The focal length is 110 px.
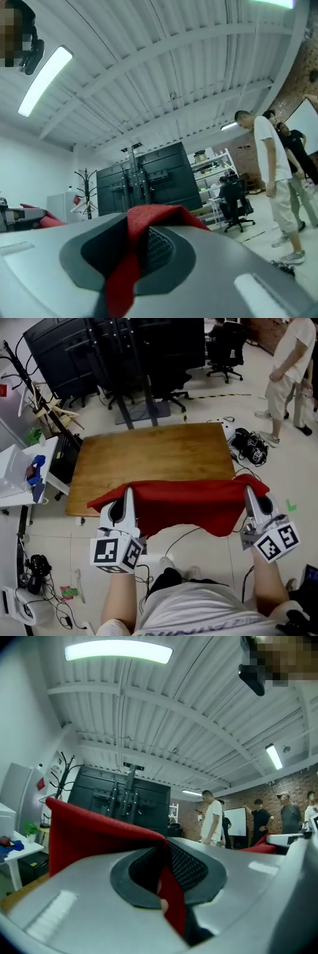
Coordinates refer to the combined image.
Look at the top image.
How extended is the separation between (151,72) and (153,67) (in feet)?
0.30

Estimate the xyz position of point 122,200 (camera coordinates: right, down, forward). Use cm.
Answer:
(-39.0, 46.5, 109.8)

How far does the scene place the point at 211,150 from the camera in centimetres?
419.4

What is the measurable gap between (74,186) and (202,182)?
4.14 meters

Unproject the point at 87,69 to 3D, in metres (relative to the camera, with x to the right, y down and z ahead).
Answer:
(-0.879, -1.227, 1.001)

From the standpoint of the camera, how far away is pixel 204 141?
378.4 centimetres

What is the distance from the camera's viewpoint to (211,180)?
399.9 centimetres

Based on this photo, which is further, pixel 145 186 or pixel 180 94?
pixel 180 94

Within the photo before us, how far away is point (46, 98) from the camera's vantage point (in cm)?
98.9

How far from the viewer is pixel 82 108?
4.931 feet

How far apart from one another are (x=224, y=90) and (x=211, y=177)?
2.89 metres

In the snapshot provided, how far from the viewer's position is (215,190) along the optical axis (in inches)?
108.54

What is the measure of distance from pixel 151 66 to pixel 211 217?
3.85m

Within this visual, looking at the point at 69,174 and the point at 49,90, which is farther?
the point at 69,174

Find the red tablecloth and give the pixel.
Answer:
(143,228)

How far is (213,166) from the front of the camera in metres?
3.26

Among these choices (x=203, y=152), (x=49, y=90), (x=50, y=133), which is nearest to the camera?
(x=49, y=90)

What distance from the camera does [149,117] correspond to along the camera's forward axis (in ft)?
7.74
